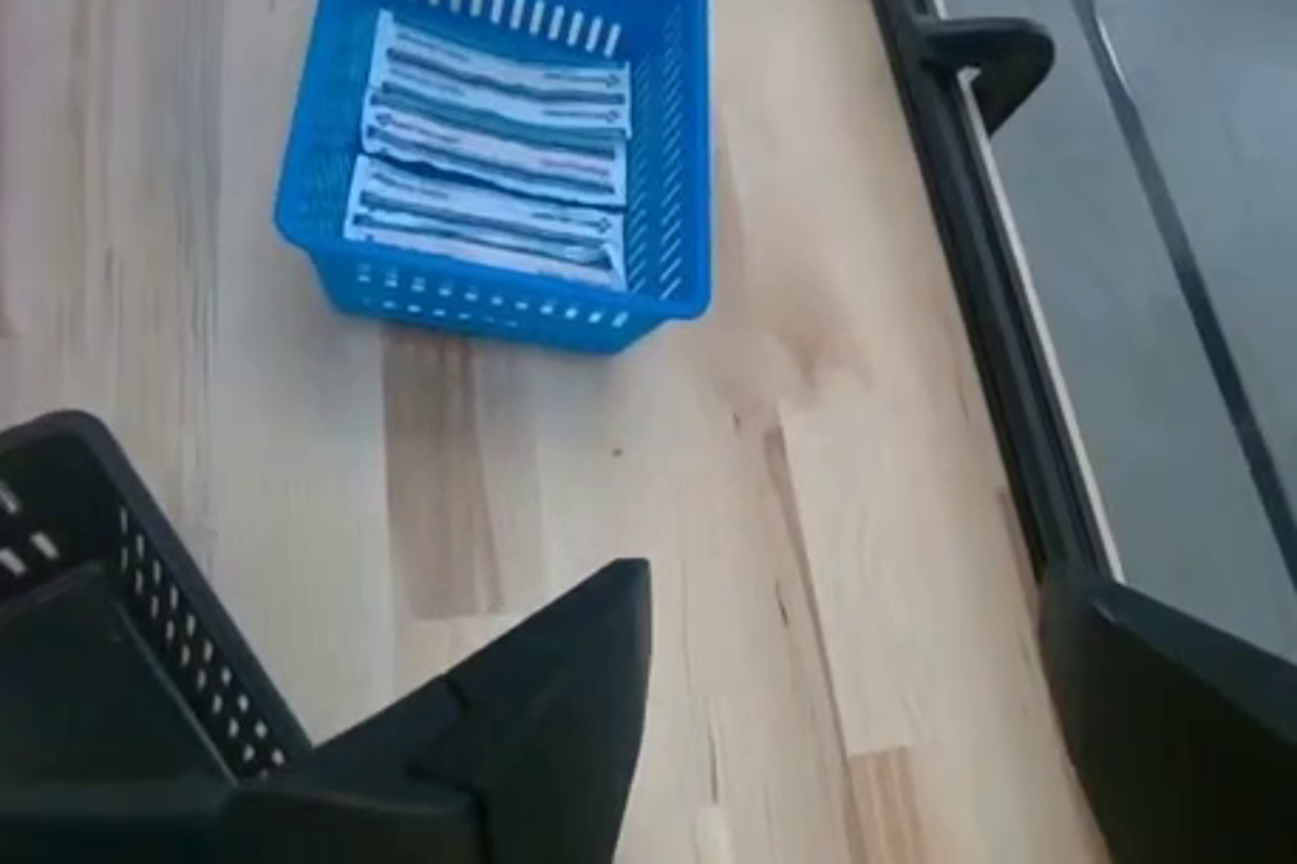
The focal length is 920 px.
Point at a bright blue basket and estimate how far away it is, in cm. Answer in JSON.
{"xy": [499, 137], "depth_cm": 32.1}
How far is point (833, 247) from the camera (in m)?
0.37
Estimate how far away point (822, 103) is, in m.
0.40
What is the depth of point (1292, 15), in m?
2.50
